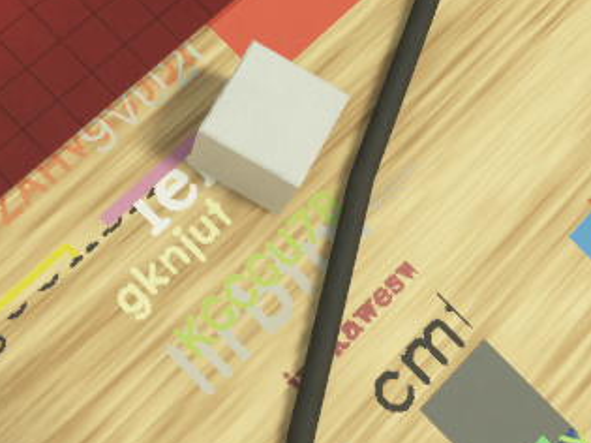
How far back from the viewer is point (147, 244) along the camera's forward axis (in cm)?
23.5

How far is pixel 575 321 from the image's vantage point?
25.3 centimetres

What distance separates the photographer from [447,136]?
259mm

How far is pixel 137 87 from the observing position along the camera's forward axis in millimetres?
245

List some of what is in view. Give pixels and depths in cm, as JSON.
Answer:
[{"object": "cube", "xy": [267, 128], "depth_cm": 22.0}]

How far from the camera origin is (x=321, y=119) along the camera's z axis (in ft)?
0.734
